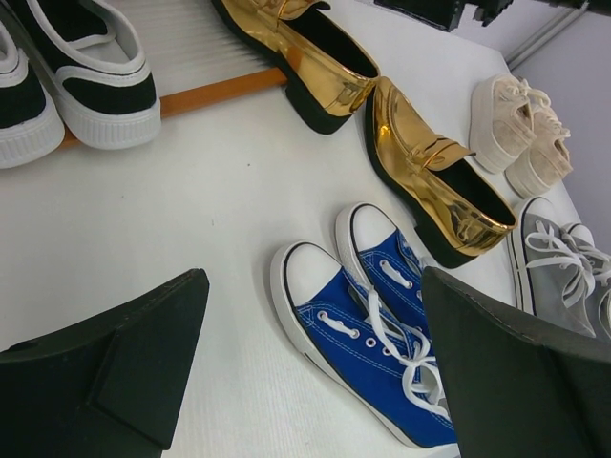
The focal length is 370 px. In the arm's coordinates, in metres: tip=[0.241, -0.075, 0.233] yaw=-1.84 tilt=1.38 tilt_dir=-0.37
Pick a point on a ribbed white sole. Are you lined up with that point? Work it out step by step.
Ribbed white sole: at (31, 140)
Spot straight below the gripper: (201, 355)
Gap right in the image ≈ -0.151 m
Gap up in the image ≈ 0.117 m
Image right, in the arm's axes = (cos(yaw), sin(yaw)) = (cos(-1.84), sin(-1.84)) = (-0.266, -0.964)
Image up, in the arm's axes = (-sin(yaw), cos(yaw)) = (0.964, -0.266)
Move = gap right × image right + gap up × image up = -0.151 × (-0.266, -0.964) + 0.117 × (0.964, -0.266) = (0.153, 0.114) m
New position = tip + move = (0.241, -0.075) + (0.153, 0.114) = (0.394, 0.039) m
Distance to move = √(0.153² + 0.114²) = 0.191 m
Lined up (within 0.02 m)? 0.191 ≥ 0.02, so no
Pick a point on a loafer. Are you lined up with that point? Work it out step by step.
Loafer: at (463, 217)
Spot straight below the gripper: (201, 355)
Gap right in the image ≈ 0.274 m
Gap up in the image ≈ 0.172 m
Image right, in the arm's axes = (cos(yaw), sin(yaw)) = (cos(-1.84), sin(-1.84)) = (-0.266, -0.964)
Image up, in the arm's axes = (-sin(yaw), cos(yaw)) = (0.964, -0.266)
Move = gap right × image right + gap up × image up = 0.274 × (-0.266, -0.964) + 0.172 × (0.964, -0.266) = (0.093, -0.310) m
New position = tip + move = (0.241, -0.075) + (0.093, -0.310) = (0.334, -0.385) m
Distance to move = √(0.093² + (-0.310)²) = 0.324 m
Lined up (within 0.02 m)? 0.324 ≥ 0.02, so no
